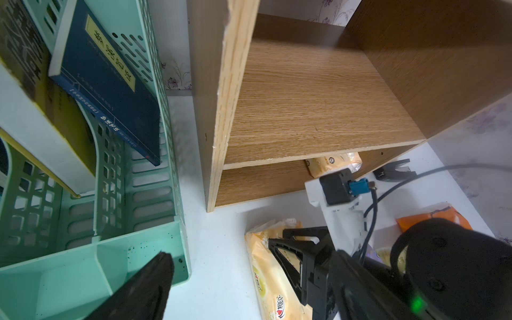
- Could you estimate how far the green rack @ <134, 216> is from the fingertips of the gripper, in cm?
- 26.5 cm
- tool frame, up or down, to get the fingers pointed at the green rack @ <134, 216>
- down
